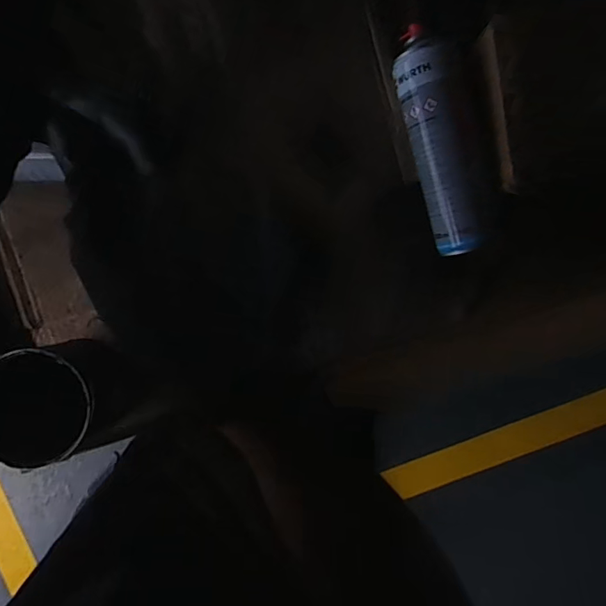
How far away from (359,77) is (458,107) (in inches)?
4.11

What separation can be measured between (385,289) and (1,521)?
1532 mm

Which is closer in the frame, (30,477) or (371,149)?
(371,149)

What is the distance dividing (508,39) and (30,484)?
5.187 ft

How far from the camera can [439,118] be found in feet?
1.521

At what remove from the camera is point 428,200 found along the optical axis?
0.474 meters

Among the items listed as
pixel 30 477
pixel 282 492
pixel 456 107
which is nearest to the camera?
pixel 456 107

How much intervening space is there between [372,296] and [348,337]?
5.0 cm

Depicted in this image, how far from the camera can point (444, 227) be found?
0.466 m

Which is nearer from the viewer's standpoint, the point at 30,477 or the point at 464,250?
the point at 464,250

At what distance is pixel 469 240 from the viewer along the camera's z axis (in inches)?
17.80

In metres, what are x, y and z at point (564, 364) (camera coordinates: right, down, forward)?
(0.407, 0.095, 0.740)

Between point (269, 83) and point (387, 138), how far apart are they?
0.435 feet

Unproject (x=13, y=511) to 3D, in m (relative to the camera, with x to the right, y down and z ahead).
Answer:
(-0.806, 0.581, 1.444)

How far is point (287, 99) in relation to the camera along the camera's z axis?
19.37 inches

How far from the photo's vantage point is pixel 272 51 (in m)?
0.484

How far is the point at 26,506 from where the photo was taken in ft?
4.724

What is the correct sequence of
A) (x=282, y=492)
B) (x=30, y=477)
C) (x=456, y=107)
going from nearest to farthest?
(x=456, y=107)
(x=282, y=492)
(x=30, y=477)

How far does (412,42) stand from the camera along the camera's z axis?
45.4 cm

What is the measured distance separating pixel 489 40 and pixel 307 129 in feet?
0.622

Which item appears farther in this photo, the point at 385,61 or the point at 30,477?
the point at 30,477

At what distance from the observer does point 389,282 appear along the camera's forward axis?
486mm

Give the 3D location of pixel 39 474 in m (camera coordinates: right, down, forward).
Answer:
(-0.732, 0.477, 1.431)
